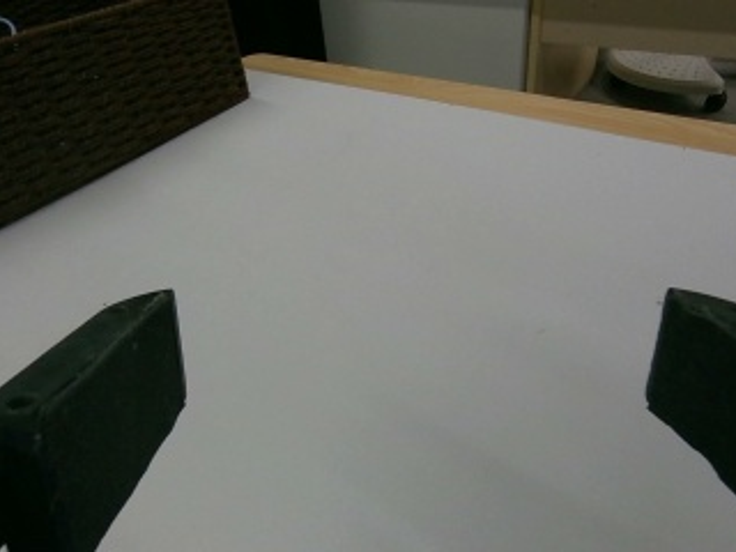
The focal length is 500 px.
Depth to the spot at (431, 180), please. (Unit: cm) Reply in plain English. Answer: 37.8 cm from the camera.
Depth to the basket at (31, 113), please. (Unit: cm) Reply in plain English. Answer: 39.4 cm from the camera.
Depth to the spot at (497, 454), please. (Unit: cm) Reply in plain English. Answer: 20.9 cm from the camera.
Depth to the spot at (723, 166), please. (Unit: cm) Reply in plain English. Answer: 34.2 cm from the camera.
